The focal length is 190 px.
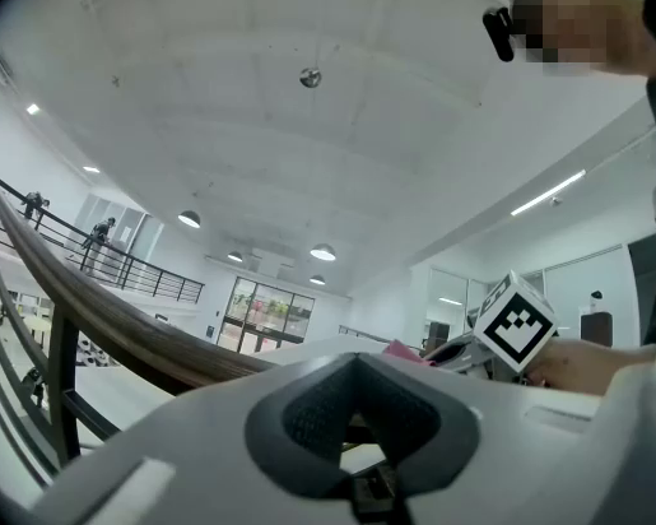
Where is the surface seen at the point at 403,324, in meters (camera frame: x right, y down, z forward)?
(1.063, 0.898, 2.542)

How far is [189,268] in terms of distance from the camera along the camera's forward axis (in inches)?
220.44

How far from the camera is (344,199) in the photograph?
140.90 inches

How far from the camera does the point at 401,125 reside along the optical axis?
200.8 centimetres

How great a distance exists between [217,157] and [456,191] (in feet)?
13.217

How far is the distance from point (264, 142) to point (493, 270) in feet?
14.311

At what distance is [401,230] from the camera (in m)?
2.749

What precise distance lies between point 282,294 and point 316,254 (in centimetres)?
380.2

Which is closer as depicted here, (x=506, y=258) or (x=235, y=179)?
(x=506, y=258)

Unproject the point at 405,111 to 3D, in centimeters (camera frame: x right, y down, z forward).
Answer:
(86.5, -181.9, 182.1)

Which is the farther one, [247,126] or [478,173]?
[247,126]

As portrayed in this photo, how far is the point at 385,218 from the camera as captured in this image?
12.127 feet

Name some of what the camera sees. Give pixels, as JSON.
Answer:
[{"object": "ceiling", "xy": [269, 92]}]

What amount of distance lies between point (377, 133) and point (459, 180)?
1327 millimetres

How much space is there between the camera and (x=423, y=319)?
8.059 ft

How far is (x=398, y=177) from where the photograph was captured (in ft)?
9.083

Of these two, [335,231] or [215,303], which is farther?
[215,303]

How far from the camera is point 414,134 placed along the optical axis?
6.730ft
